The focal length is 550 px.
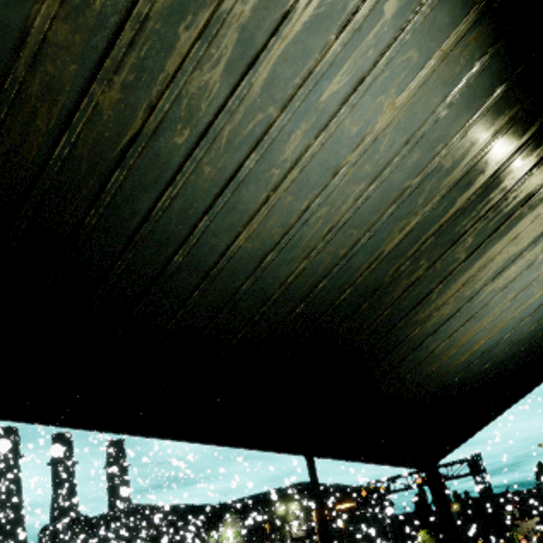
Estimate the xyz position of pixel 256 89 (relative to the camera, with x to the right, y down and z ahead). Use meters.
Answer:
(-0.16, -1.31, 4.51)

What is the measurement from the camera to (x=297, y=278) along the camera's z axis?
6.13 meters

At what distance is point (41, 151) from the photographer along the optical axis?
3.91 meters

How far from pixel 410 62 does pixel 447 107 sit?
0.75 metres

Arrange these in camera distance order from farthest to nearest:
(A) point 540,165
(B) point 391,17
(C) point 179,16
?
(A) point 540,165 → (B) point 391,17 → (C) point 179,16

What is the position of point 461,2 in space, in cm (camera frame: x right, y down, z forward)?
(142, -201, 501)

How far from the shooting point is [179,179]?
4619mm

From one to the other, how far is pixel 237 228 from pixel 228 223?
125mm

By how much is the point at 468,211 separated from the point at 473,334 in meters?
2.97

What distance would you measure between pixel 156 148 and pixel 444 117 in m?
2.84

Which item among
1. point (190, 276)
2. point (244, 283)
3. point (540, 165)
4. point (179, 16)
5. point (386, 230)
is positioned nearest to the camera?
point (179, 16)

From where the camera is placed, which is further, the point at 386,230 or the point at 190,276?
the point at 386,230

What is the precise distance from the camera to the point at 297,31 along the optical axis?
4.41 m

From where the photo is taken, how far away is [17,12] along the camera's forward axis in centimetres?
339

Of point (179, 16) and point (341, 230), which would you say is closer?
point (179, 16)

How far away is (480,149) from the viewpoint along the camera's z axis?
6276mm

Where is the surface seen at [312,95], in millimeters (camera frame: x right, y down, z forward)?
(278, -1338, 4803)

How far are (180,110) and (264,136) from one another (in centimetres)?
80

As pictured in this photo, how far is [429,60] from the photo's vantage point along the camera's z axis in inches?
205

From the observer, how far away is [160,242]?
16.1 feet

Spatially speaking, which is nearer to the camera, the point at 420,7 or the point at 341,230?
the point at 420,7

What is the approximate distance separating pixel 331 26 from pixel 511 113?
8.28 ft

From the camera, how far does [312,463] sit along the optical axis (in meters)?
15.0
